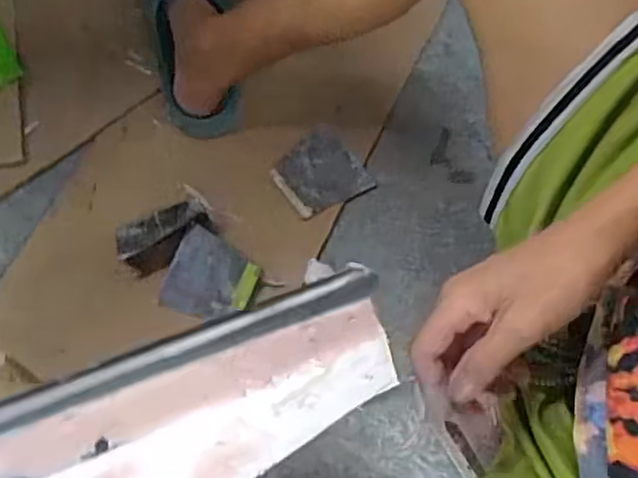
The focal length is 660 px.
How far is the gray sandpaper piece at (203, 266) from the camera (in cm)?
76.6
